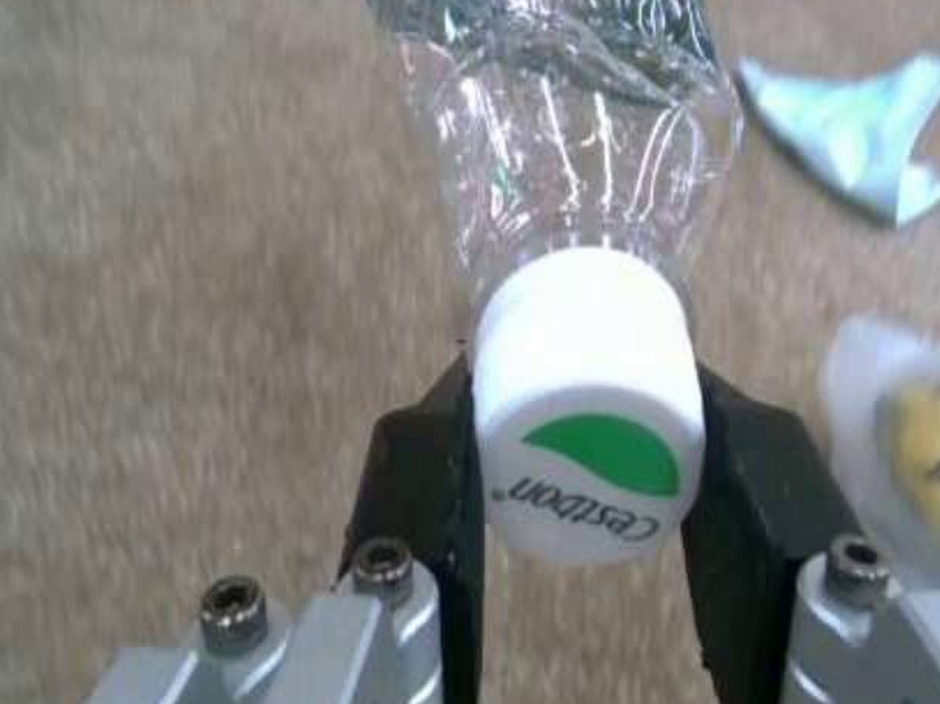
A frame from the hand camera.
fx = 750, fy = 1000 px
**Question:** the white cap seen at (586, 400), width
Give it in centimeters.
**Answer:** 3.1 cm

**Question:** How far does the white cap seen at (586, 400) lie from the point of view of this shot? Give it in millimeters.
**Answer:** 99 mm

